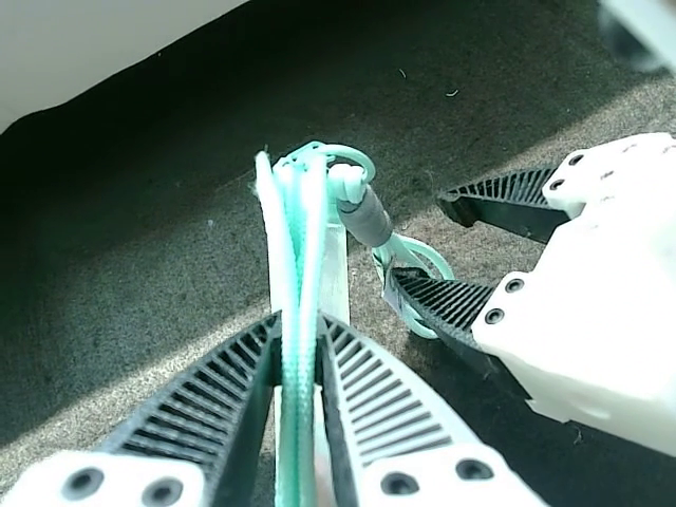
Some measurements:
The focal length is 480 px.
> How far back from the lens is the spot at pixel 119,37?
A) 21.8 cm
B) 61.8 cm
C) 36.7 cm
C)
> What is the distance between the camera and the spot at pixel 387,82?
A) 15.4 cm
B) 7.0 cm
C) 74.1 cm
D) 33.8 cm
D)
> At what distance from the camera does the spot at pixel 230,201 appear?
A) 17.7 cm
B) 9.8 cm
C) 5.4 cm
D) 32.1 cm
D)
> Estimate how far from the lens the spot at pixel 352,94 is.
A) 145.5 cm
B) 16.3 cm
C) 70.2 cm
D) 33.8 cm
D)
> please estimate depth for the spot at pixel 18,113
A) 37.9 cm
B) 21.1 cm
A)
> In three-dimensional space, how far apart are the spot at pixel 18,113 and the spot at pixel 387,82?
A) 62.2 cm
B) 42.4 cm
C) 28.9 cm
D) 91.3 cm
C)
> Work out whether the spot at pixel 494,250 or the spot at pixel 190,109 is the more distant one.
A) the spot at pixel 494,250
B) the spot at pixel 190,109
B)
